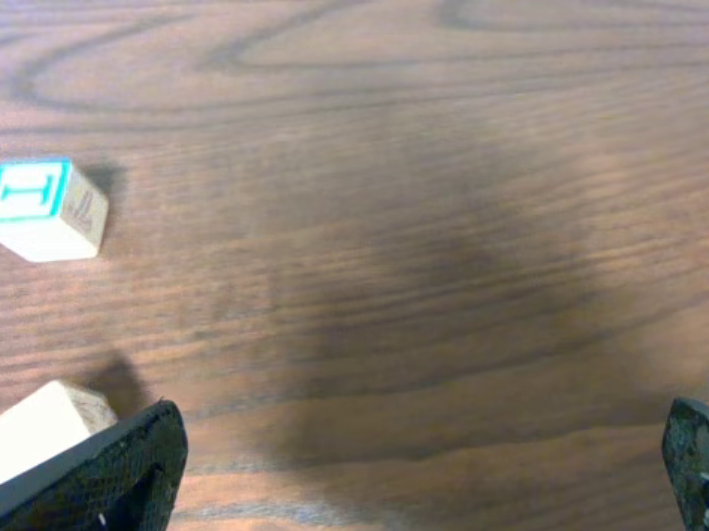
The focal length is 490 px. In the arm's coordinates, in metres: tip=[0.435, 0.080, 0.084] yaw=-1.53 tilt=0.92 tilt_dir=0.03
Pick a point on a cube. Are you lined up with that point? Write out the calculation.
Cube: at (42, 217)
Going straight down, the gripper lands at: (412, 481)
Offset right in the picture ≈ -0.144 m
Offset up in the picture ≈ 0.091 m
Picture right, in the arm's axes = (cos(yaw), sin(yaw)) = (cos(-1.53), sin(-1.53)) = (0.041, -0.999)
Picture up, in the arm's axes = (-sin(yaw), cos(yaw)) = (0.999, 0.041)
Move = offset right × picture right + offset up × picture up = -0.144 × (0.041, -0.999) + 0.091 × (0.999, 0.041) = (0.085, 0.148) m
New position = tip + move = (0.435, 0.080) + (0.085, 0.148) = (0.520, 0.228) m
Length of the move = √(0.085² + 0.148²) = 0.171 m
Lined up (within 0.02 m)? 0.171 ≥ 0.02, so no
